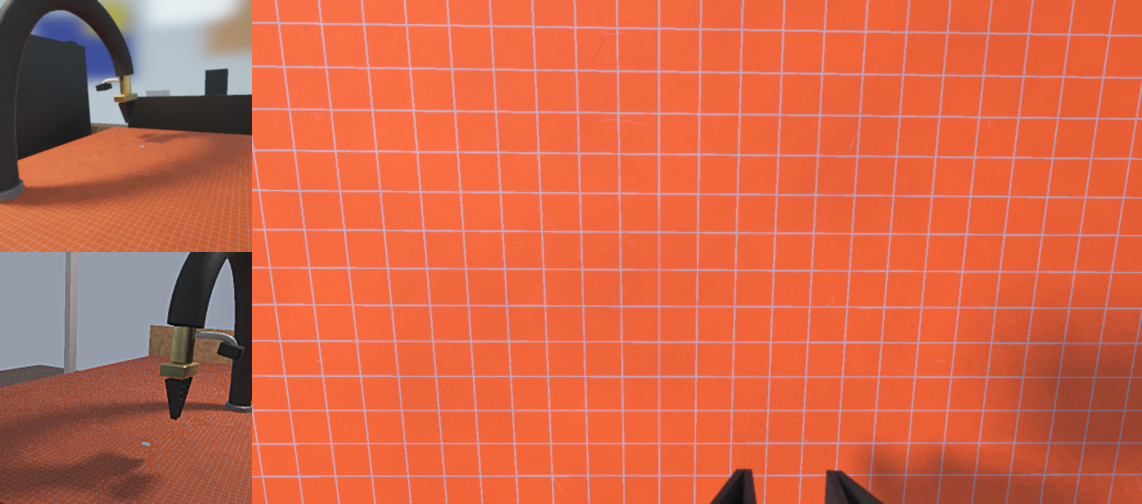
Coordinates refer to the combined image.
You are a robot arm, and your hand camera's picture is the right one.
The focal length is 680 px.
[request] Out of the spot at (870, 21) and the spot at (983, 438), which one is the farther away?
[reply] the spot at (983, 438)
[request] please estimate depth for the spot at (316, 280)
[reply] roughly 0.223 m
[request] depth from camera for the spot at (635, 174)
[reply] roughly 0.217 m
[request] is the camera less than 0.1 m away from the spot at (273, 441)
[reply] no
